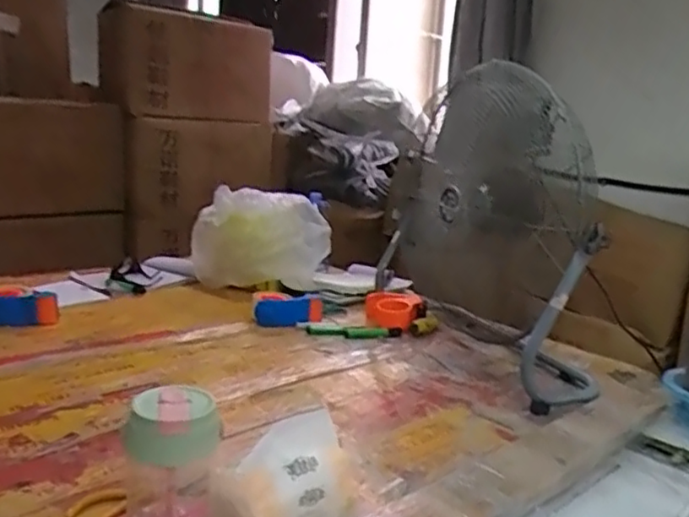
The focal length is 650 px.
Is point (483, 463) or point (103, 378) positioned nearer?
point (483, 463)

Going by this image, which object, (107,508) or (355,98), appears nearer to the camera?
(107,508)

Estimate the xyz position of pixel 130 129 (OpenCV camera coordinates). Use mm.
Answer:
(-799, -481, 2412)

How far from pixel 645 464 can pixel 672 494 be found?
84mm

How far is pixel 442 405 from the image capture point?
107.8cm

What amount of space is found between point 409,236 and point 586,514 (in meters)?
0.812

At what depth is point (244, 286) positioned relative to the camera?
1627 mm

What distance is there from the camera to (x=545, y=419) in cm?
102.8

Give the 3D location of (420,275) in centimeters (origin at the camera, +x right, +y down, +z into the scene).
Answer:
(17.9, 4.1, 153.2)

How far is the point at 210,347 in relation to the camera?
1.238 meters

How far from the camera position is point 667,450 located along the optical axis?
3.412 feet

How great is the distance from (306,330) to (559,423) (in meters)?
0.573

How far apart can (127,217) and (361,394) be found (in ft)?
5.630

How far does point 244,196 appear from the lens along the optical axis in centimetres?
170.1

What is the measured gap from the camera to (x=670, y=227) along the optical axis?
2.047 meters

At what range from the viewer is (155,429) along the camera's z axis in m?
0.562

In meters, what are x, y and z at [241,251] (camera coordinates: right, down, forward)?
(-0.251, -0.018, 1.579)

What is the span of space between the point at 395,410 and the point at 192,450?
21.30 inches

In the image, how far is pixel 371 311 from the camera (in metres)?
1.490

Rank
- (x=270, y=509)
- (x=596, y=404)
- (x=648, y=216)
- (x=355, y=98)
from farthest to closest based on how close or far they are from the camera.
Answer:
(x=355, y=98)
(x=648, y=216)
(x=596, y=404)
(x=270, y=509)

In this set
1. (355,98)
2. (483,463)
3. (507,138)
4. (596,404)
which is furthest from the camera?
(355,98)

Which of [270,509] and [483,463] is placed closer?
[270,509]

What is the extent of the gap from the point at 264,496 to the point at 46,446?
1.175ft
